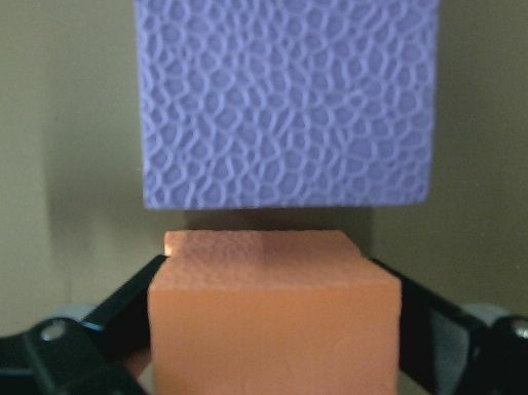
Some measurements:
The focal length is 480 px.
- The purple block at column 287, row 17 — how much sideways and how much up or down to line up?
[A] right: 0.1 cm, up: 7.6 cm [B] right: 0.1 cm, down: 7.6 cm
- [A] right: 0.1 cm, up: 7.6 cm
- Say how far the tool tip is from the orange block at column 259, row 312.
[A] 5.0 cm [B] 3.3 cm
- [A] 5.0 cm
